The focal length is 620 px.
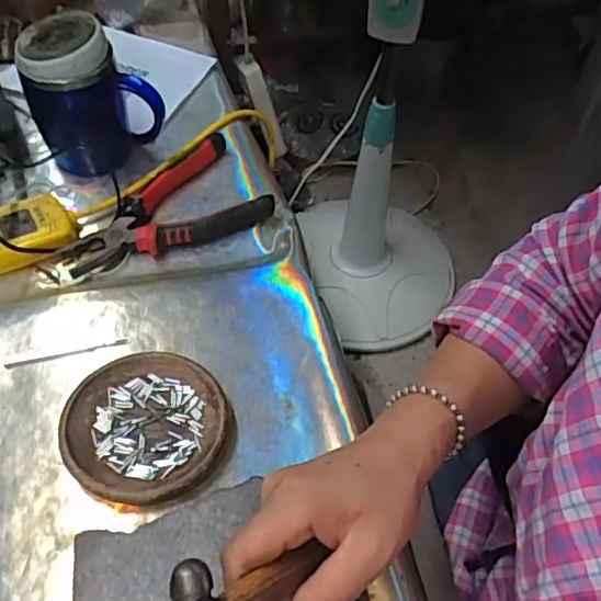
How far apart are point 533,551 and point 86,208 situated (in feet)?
1.543

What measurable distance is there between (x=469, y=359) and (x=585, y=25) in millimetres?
1365

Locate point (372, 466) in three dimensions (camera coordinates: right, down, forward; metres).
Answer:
(0.038, 0.087, 0.326)

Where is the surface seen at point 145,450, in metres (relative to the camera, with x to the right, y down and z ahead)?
(-0.110, 0.106, 0.441)

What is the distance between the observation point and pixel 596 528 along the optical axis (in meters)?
0.295

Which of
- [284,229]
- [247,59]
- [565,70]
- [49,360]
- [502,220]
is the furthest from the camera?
[565,70]

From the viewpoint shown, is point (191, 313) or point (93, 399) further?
point (191, 313)

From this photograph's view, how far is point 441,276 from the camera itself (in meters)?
1.182

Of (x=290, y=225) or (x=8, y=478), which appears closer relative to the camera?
(x=8, y=478)

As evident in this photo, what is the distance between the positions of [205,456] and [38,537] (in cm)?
11.9

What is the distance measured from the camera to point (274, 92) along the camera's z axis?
1456 millimetres

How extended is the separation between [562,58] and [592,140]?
44.3 centimetres

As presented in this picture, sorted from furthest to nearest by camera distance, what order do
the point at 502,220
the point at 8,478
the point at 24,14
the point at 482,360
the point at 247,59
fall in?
the point at 502,220 → the point at 247,59 → the point at 24,14 → the point at 8,478 → the point at 482,360

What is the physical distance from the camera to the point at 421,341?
3.656 ft

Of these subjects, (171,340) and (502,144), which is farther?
(502,144)

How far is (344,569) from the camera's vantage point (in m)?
0.303

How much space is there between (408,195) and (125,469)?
3.480 ft

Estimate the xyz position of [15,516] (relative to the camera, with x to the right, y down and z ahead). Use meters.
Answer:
(-0.191, 0.145, 0.416)

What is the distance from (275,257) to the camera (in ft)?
1.850

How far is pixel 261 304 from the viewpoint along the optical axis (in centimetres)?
52.4

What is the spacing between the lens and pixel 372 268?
3.762ft

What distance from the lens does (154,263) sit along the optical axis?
1.853 ft

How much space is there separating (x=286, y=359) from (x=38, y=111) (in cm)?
32.3
